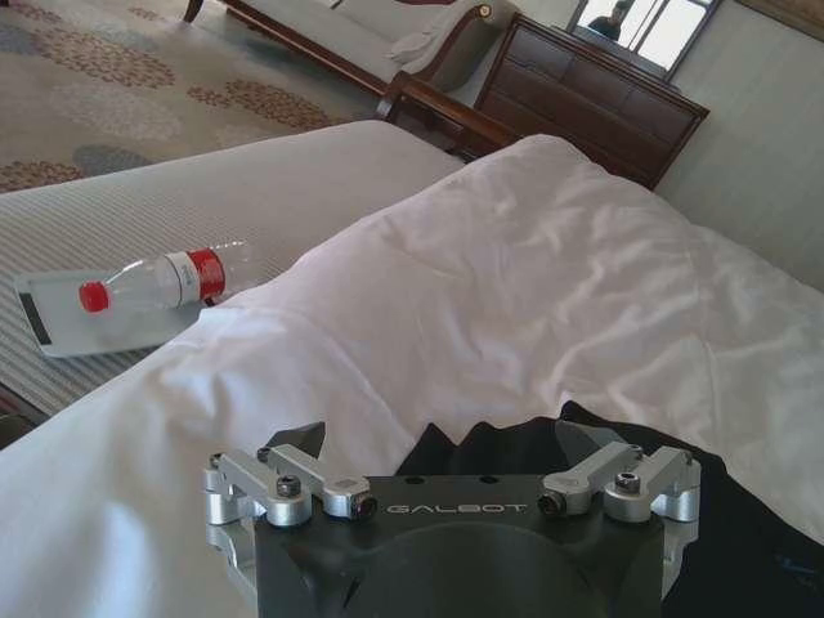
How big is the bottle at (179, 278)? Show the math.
Real size ≈ 21.2 cm
Endpoints: (80, 302), (255, 260)
Size in pixels = sqrt((255 - 80)^2 + (302 - 260)^2) = 180 px
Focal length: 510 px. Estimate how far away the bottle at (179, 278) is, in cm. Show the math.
Depth = focal length * real size / size in pixels = 510 * 21.2 / 180 = 60.1 cm
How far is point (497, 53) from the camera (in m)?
2.945
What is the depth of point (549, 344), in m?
0.579
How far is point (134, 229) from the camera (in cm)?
71.3
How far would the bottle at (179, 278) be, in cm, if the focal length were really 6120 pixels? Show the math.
Depth = focal length * real size / size in pixels = 6120 * 21.2 / 180 = 720.8 cm
